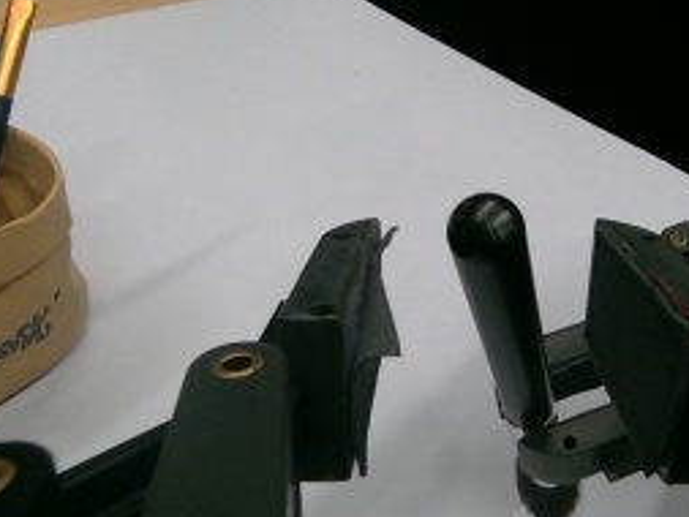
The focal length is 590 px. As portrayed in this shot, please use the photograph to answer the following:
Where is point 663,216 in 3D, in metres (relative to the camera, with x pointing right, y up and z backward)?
(0.226, 0.030, -0.392)

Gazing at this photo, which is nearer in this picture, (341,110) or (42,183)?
(42,183)

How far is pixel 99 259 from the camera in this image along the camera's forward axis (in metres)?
0.28

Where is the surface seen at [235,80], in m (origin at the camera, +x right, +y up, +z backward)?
(-0.073, 0.123, -0.417)

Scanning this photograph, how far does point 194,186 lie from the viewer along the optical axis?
1.090 ft

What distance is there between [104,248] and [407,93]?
0.838ft

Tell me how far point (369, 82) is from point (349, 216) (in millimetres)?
161

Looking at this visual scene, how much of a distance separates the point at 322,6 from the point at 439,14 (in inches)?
29.60

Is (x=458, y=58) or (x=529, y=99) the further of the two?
(x=458, y=58)

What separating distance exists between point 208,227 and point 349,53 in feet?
0.78

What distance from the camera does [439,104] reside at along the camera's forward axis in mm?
448

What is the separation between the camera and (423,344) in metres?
0.28

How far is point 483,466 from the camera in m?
0.24

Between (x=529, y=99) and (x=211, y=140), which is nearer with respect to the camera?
(x=211, y=140)

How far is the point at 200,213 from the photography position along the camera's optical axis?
0.32 meters

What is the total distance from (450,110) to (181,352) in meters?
0.28

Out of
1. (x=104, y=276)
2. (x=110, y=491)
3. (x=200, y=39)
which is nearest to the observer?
(x=110, y=491)

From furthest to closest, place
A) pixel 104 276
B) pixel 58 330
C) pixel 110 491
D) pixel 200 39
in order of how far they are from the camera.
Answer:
pixel 200 39 > pixel 104 276 > pixel 58 330 > pixel 110 491

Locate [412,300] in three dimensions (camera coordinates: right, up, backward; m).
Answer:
(0.035, -0.021, -0.299)

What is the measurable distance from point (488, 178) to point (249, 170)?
156 mm

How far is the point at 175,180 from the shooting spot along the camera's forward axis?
33.2 cm

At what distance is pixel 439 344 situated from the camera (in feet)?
0.92

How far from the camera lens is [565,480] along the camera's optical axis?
133 mm
